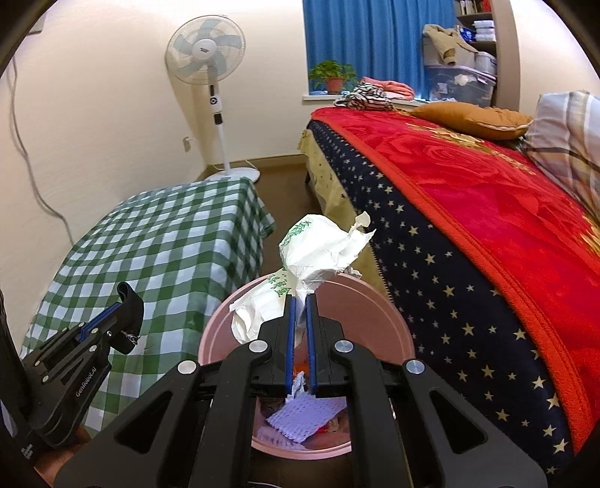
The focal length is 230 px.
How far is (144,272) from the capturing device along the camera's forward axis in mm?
329

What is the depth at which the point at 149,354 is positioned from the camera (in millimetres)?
211

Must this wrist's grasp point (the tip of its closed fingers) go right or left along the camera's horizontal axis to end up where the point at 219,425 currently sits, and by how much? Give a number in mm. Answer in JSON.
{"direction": "left", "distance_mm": 21}

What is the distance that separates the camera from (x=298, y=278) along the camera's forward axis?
136 millimetres

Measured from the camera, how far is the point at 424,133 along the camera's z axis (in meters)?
0.450

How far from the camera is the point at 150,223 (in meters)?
0.464

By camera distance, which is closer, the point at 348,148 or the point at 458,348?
the point at 458,348

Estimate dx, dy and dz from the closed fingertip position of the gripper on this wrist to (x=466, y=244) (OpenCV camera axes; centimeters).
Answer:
(14.1, -3.8, 3.0)

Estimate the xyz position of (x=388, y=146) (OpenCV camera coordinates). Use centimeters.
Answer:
(15.3, -17.3, 35.2)

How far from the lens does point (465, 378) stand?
129mm

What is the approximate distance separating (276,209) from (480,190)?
3.327ft

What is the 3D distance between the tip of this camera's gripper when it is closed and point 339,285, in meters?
0.203

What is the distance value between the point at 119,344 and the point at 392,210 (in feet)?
1.068

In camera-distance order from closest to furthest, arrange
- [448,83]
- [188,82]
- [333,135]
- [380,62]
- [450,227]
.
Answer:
[450,227], [333,135], [188,82], [448,83], [380,62]

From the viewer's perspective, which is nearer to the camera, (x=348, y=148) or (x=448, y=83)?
(x=348, y=148)

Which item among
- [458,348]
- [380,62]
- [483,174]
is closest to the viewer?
[458,348]

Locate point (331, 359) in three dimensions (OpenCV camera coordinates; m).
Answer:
(0.011, 0.040, 0.075)

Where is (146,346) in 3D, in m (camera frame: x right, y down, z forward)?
(-0.190, 0.123, 0.220)

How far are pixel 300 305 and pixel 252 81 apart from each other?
1554mm

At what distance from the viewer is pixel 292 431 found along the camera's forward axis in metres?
0.268

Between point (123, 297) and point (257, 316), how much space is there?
5.39 inches

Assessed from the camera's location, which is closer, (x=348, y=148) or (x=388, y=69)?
(x=348, y=148)

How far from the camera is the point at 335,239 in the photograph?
0.150m

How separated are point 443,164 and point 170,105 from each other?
1.288 metres

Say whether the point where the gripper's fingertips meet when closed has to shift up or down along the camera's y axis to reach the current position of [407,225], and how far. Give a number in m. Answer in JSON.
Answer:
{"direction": "up", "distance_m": 0.060}

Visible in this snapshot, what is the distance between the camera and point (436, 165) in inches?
10.70

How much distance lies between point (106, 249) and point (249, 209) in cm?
36.4
